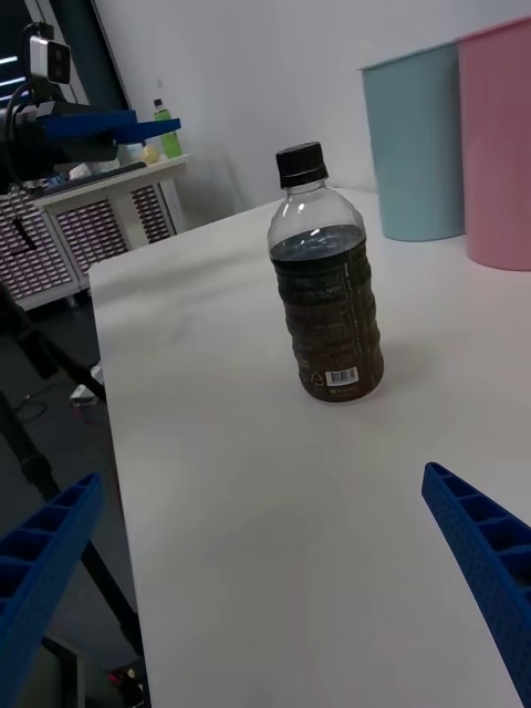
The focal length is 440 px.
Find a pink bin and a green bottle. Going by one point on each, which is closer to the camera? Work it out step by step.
Pink bin: at (492, 74), depth ~ 38.2 cm
Green bottle: at (170, 144), depth ~ 166.3 cm
Compare the depths: 38.2 < 166.3
Closer: pink bin
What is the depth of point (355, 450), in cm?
29.1
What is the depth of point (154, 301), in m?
0.654
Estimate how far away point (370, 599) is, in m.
0.206
